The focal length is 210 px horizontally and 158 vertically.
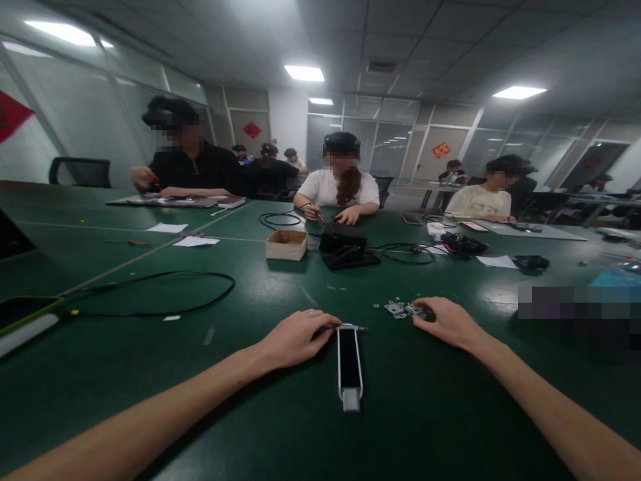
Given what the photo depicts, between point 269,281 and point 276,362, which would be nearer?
point 276,362

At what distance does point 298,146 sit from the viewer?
4.841 meters

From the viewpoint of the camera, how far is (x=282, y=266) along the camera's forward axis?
1.919 feet

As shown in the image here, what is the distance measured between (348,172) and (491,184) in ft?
2.867

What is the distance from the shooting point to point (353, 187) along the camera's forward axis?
1138 mm

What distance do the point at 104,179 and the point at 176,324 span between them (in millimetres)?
2196

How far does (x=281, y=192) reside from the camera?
2817 millimetres

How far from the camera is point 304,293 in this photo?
1.524 feet

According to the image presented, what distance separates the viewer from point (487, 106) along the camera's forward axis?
172.29 inches

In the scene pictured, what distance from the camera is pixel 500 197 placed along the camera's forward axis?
50.60 inches

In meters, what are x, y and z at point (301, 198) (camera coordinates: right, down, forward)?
(-0.095, -0.290, 1.130)

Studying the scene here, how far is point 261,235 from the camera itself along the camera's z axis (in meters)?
0.800

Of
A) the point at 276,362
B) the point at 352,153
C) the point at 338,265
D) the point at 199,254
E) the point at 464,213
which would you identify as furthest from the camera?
the point at 464,213

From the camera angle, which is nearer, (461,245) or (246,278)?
(246,278)

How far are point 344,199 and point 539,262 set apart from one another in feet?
2.838

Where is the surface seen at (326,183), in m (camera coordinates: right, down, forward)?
(0.039, -0.421, 1.188)

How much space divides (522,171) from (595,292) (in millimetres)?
1254

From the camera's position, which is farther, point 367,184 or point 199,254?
point 367,184

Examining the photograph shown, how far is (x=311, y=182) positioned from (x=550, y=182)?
820.3 centimetres

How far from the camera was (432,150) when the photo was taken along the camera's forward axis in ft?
16.554

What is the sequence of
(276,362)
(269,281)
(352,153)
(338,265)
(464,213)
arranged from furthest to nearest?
(464,213)
(352,153)
(338,265)
(269,281)
(276,362)

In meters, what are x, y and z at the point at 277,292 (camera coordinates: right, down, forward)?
(-0.092, 0.149, 0.467)

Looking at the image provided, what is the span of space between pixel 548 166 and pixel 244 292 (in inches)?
385.11
